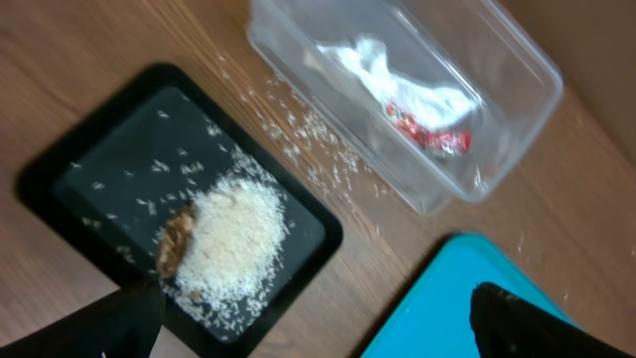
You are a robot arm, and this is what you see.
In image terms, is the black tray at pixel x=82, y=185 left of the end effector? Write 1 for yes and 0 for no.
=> 1
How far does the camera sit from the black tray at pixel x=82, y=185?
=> 0.327 m
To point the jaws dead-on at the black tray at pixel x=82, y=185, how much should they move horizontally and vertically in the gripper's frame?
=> 0.242 m to the left / 0.076 m down
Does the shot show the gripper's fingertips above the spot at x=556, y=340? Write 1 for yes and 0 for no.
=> 1
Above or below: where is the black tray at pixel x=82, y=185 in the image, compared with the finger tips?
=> above
